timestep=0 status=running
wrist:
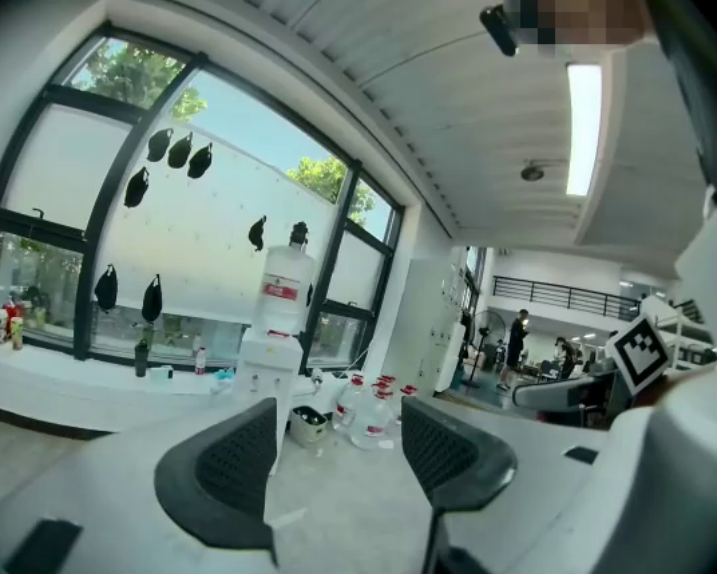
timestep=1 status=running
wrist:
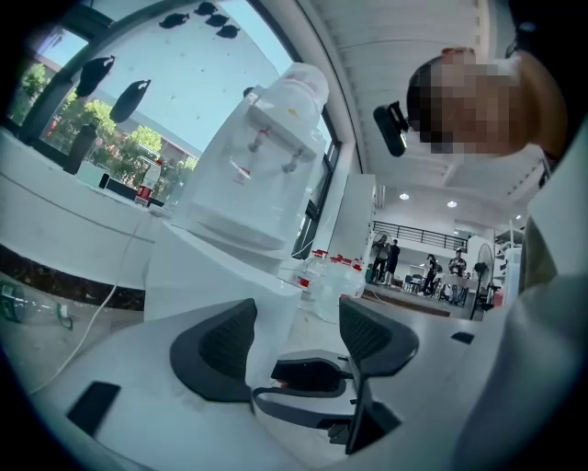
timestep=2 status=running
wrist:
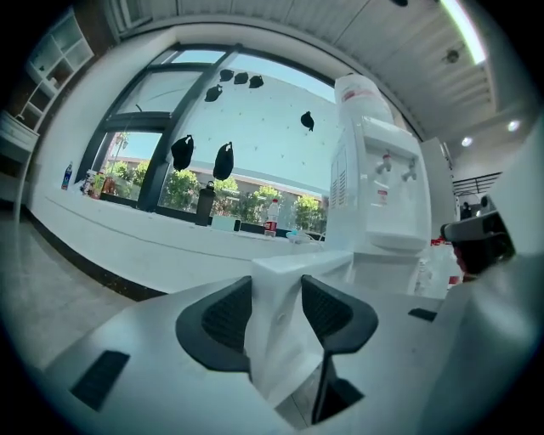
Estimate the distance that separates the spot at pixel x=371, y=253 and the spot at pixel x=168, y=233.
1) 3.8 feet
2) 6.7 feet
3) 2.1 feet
3) 2.1 feet
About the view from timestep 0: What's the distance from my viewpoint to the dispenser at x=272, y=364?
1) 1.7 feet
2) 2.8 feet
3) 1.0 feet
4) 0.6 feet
2) 2.8 feet
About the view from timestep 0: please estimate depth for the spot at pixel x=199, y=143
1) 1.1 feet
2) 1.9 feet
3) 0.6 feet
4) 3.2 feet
4) 3.2 feet
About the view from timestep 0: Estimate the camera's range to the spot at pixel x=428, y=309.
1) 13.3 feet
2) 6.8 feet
2) 6.8 feet
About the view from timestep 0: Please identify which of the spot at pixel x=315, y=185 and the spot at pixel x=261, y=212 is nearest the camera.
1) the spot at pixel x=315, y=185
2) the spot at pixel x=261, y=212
2) the spot at pixel x=261, y=212
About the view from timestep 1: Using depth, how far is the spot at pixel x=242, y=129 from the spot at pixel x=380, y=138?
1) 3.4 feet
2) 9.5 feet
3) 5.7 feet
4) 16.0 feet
2) 9.5 feet
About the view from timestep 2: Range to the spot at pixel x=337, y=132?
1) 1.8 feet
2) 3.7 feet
2) 3.7 feet
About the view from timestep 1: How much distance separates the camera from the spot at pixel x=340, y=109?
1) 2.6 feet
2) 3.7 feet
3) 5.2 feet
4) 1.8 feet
3) 5.2 feet
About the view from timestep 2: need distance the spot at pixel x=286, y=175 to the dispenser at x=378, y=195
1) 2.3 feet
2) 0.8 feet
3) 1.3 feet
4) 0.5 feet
1) 2.3 feet
